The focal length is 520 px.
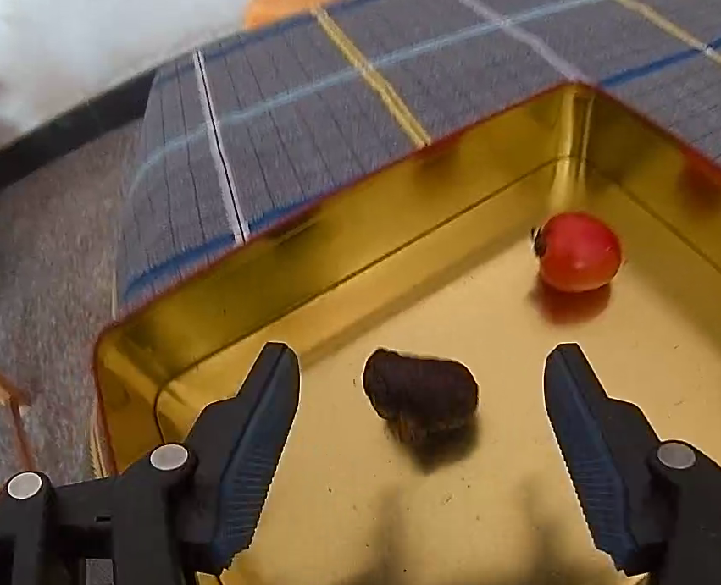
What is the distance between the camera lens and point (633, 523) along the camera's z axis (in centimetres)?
6.0

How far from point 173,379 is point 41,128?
170.3cm

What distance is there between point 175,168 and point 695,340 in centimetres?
29.5

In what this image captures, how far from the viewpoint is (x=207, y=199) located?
28.2 centimetres

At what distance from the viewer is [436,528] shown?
0.164 meters

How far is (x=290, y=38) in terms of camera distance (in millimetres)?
375

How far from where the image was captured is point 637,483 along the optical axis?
0.066 metres

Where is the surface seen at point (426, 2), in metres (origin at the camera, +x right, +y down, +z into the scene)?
(0.049, -0.232, 0.369)

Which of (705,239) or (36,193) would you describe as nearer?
(705,239)

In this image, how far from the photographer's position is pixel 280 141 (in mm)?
297

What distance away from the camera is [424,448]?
0.181 metres

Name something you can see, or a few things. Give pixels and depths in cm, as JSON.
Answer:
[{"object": "dark brown wrinkled fruit", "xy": [420, 394], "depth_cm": 15.9}, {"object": "gold tin tray", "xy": [340, 221], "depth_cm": 20.0}, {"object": "red fruit", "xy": [579, 252], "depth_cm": 18.1}]

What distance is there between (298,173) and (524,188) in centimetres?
12.1

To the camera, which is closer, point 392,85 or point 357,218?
point 357,218

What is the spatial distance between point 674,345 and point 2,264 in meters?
1.693

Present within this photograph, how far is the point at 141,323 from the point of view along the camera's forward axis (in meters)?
0.185

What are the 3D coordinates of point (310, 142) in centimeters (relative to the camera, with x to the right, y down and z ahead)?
(-3.0, -8.6, 29.2)

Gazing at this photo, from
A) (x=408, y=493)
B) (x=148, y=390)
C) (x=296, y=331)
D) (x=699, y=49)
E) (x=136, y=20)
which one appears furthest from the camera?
(x=136, y=20)
